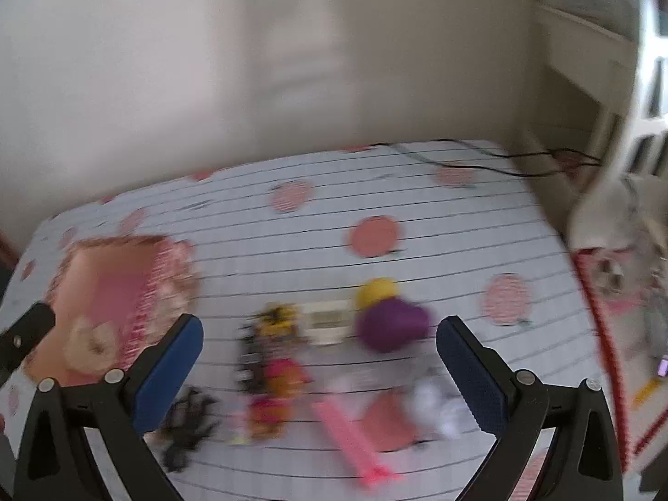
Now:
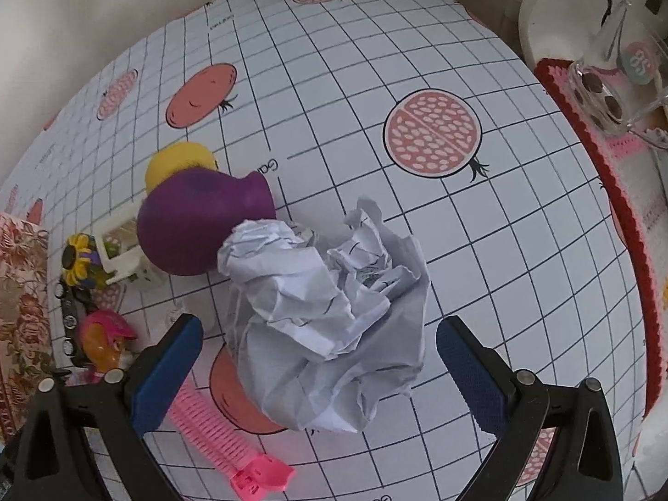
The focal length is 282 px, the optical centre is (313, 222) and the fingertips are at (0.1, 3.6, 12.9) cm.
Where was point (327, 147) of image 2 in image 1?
[452, 300]
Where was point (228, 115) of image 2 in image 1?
[397, 261]
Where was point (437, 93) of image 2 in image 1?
[513, 277]
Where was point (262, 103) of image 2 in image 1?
[419, 261]
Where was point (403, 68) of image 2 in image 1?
[499, 257]
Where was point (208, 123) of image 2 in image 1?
[382, 261]
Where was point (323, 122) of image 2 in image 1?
[452, 284]
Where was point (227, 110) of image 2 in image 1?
[397, 257]
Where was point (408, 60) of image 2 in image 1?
[503, 251]
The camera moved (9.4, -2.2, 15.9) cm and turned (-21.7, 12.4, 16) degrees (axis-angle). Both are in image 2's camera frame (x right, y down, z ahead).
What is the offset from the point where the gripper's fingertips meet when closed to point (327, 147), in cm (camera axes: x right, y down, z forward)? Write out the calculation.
Match in image 1: (452, 300)
Lens distortion: too large to triangulate
Depth by eye ~ 17.8 cm
Right of the camera ~ 0.9 cm
Down from the camera ~ -4.9 cm
From the fingertips = (right, down, depth) - fingertips = (0.9, -4.9, 17.8) - (0.1, 3.6, 12.9) = (0.8, -8.5, 4.9) cm
If I closed now, would that point be between the fingertips? no
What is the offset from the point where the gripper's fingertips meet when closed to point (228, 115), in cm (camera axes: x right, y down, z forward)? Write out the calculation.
Match in image 1: (397, 261)
Lens distortion: too large to triangulate
Depth by eye ~ 22.2 cm
Right of the camera ~ -7.3 cm
Down from the camera ~ -9.2 cm
From the fingertips = (right, down, depth) - fingertips = (-7.3, -9.2, 22.2) - (0.1, 3.6, 12.9) = (-7.4, -12.8, 9.3) cm
If I closed now, would that point be between the fingertips? no
